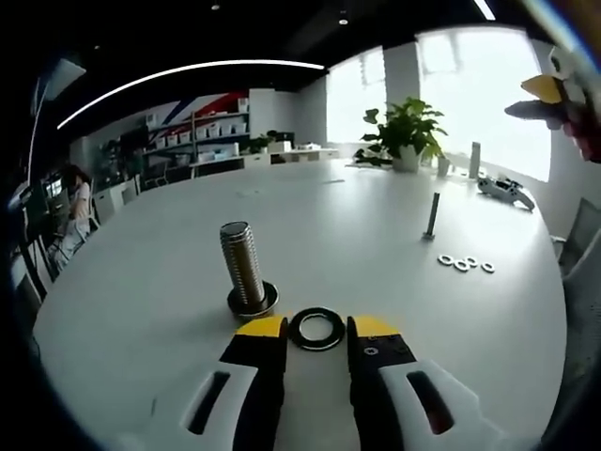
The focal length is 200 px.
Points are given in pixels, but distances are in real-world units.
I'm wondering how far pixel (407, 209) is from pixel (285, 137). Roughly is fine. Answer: 3.4 meters
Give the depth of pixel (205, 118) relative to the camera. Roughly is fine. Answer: 3.9 meters
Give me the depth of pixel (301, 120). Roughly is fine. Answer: 4.7 meters
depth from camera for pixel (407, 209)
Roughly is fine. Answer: 0.3 meters
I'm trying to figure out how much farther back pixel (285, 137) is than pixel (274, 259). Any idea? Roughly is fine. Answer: 3.1 meters
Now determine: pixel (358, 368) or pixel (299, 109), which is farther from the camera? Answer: pixel (299, 109)
